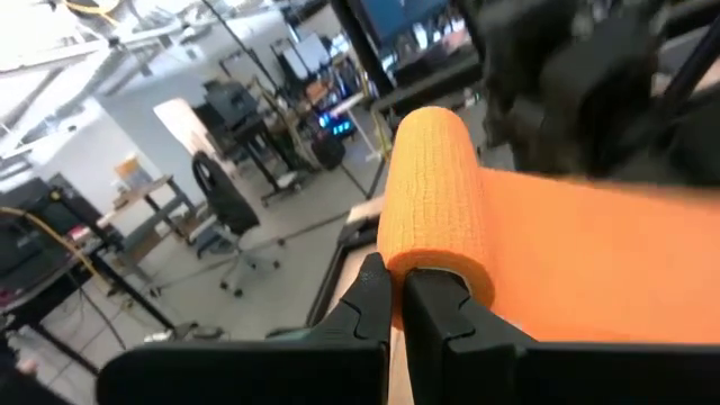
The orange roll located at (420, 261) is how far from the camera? 9.1 centimeters
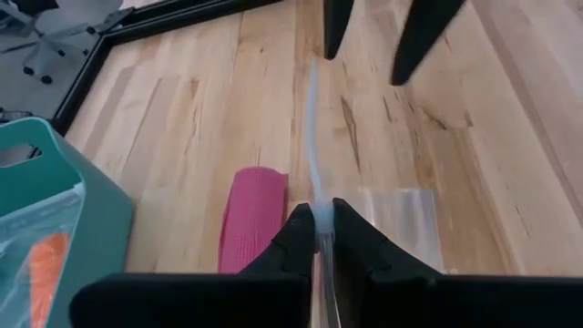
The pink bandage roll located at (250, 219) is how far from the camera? 24.3 centimeters
